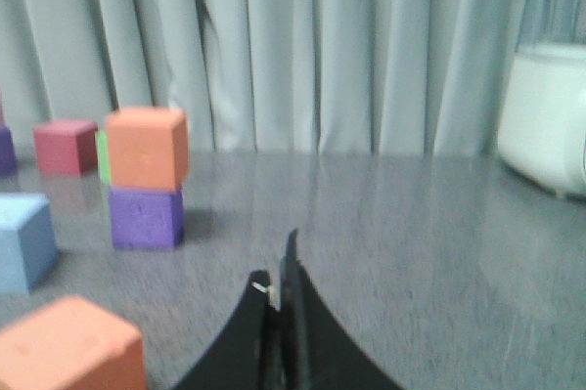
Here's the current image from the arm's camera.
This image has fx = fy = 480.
Tell the distance of the fingers tips to the blue block at (9, 252).

Around 34.4cm

In the left-right direction, how far is the large orange cube at (148, 138) from the fingers?

11.5cm to the left

How far ahead, along the approach direction, is the large orange cube at (148, 138) from the gripper fingers?

Around 31.8cm

